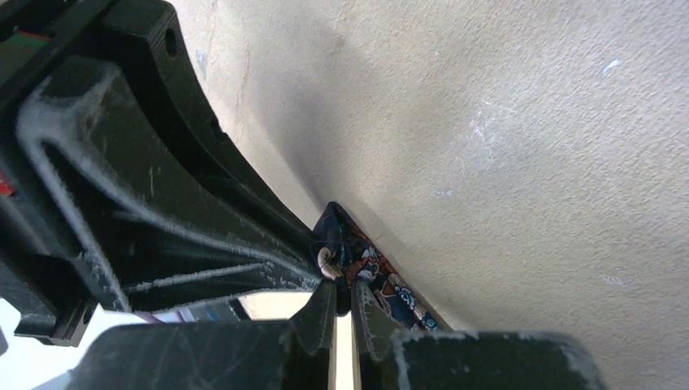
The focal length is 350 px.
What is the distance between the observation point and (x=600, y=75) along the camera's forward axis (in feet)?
0.271

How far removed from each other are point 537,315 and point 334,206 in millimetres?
93

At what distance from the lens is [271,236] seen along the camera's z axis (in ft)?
0.434

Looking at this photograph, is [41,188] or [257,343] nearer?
[257,343]

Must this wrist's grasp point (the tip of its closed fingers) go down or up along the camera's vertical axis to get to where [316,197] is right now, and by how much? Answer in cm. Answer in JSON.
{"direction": "up", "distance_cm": 3.7}

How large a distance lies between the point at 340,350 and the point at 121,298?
128mm

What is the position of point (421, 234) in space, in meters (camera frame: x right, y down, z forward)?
(0.028, 0.014, 0.138)

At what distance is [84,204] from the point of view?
0.085 metres

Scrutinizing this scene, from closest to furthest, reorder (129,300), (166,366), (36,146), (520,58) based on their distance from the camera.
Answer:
(166,366)
(36,146)
(520,58)
(129,300)

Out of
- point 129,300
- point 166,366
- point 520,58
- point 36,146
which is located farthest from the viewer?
point 129,300

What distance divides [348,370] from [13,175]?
191mm

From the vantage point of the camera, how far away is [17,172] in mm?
68

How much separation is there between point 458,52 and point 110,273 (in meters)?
0.126

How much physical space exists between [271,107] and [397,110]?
0.278ft

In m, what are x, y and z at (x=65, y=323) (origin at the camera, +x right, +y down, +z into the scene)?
(-0.094, 0.041, 0.115)

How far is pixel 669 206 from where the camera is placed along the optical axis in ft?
0.265

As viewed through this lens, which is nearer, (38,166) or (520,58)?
(38,166)

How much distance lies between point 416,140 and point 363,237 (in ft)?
0.174

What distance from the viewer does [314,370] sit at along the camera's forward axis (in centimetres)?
6.3

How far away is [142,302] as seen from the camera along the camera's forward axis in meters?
0.133

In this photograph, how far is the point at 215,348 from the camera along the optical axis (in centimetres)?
3.3

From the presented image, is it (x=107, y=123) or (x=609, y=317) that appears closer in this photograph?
(x=107, y=123)

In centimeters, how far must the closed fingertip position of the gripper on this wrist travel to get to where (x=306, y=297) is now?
8.4

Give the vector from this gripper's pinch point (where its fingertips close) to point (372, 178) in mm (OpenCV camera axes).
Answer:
(11, -45, 2)

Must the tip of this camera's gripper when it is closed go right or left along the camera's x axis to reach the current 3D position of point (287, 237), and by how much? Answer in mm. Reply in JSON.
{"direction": "left", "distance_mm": 23}

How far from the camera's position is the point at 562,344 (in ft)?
0.107

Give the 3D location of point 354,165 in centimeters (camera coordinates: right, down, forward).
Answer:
(0.2, -1.5, 15.4)
